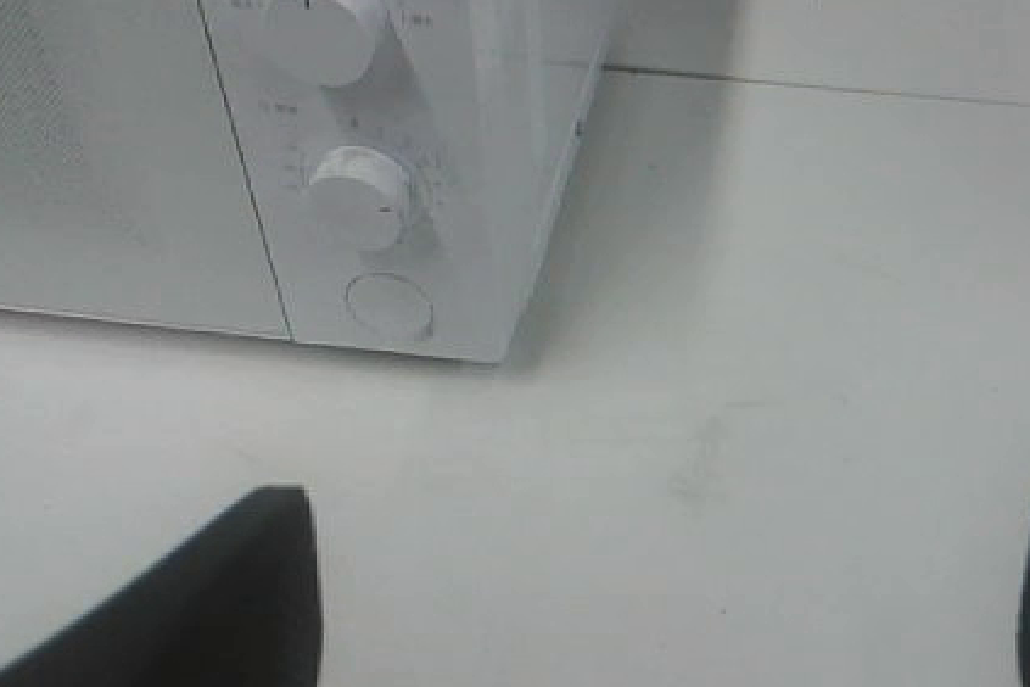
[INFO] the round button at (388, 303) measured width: 3.5 cm
